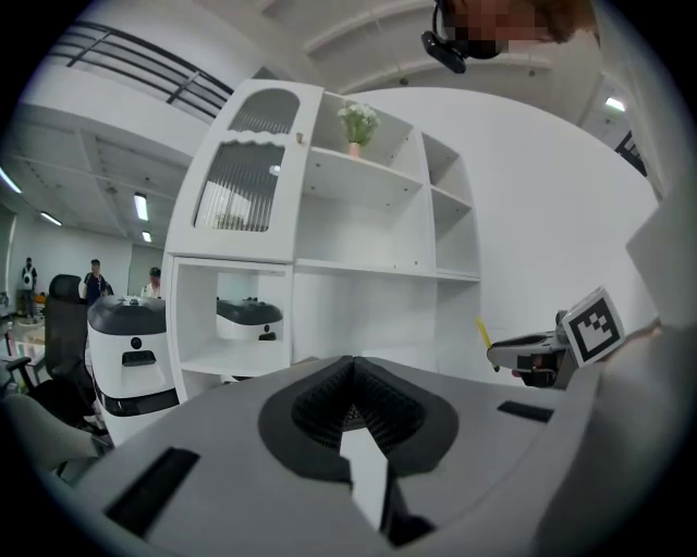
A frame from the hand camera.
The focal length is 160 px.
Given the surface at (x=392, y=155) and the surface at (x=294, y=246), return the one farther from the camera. surface at (x=392, y=155)
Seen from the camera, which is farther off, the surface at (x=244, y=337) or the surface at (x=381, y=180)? surface at (x=244, y=337)
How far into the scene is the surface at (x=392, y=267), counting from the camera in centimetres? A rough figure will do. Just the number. 67
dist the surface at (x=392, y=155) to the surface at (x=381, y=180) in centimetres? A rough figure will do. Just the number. 34
